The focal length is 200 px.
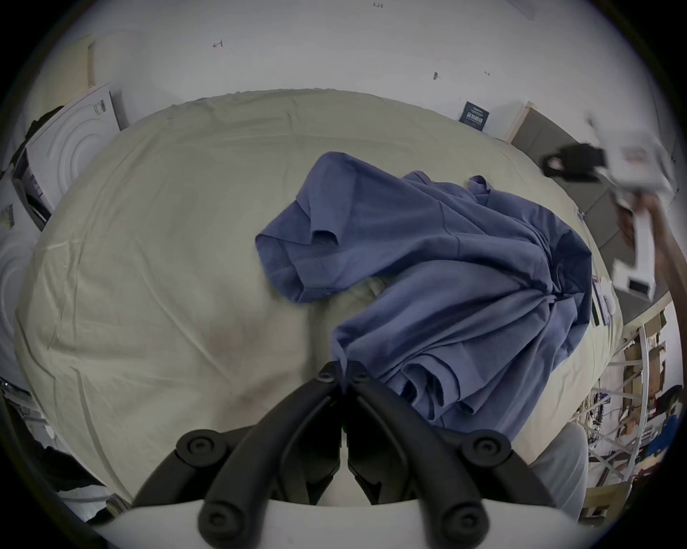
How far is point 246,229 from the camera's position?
0.173 metres

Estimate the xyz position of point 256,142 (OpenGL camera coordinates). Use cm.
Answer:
(-13.7, 20.7, -25.5)

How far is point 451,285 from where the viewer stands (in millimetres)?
135

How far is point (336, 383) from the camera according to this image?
0.083m

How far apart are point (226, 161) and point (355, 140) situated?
20.8 cm

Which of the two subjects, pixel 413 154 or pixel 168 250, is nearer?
pixel 168 250

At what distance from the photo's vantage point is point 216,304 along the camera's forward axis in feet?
0.447

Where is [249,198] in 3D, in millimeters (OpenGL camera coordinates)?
(-101, 82, -193)

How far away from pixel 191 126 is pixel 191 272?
1.426 ft

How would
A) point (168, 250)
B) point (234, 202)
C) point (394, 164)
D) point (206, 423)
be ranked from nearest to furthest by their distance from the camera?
1. point (206, 423)
2. point (168, 250)
3. point (234, 202)
4. point (394, 164)

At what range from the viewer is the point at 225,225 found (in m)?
0.172

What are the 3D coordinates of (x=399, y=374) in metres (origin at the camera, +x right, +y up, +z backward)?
(0.036, -0.065, -0.120)

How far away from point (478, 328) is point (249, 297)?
174 millimetres

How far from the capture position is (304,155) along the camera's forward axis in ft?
0.808

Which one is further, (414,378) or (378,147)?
(378,147)

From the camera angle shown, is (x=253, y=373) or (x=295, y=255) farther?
(x=295, y=255)

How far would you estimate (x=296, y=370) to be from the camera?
0.125 meters

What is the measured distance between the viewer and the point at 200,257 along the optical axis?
152 mm

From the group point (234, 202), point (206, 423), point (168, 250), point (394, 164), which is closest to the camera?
point (206, 423)

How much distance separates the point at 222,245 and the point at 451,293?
19.2 cm

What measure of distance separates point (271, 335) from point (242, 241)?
3.50 inches

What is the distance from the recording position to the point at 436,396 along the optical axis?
11.3 cm

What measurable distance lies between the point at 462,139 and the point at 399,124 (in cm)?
23.7
